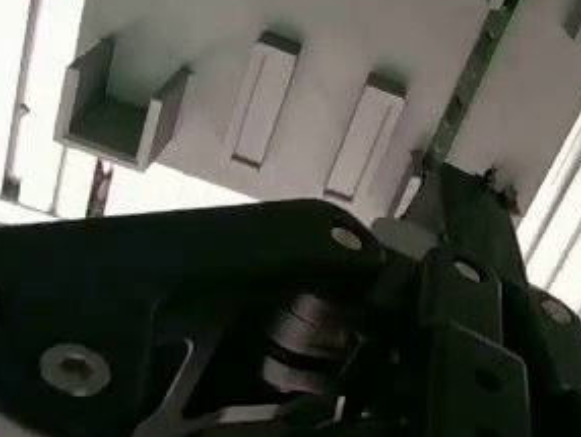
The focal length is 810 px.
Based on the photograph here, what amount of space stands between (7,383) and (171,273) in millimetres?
25

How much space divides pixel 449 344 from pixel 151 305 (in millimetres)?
34

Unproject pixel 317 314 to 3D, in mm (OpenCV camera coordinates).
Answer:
(4, 13, 109)

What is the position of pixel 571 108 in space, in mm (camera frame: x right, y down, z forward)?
(120, -47, 334)

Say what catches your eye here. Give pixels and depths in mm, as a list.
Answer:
- thin green stick (476, 53): 329 mm

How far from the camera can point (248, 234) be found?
0.105 m

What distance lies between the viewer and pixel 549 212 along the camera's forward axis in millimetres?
367

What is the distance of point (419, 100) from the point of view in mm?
343

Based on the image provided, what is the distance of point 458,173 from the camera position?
166 mm

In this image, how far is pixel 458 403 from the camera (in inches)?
3.29

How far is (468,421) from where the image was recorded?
82mm

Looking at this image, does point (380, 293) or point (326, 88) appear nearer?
point (380, 293)

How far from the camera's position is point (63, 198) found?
40.1 cm

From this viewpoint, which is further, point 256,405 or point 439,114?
point 439,114

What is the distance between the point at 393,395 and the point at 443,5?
25.5 cm

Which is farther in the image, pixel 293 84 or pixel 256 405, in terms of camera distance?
pixel 293 84

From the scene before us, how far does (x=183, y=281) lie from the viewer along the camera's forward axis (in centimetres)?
9.3

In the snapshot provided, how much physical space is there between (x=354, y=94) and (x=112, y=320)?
27.4 cm
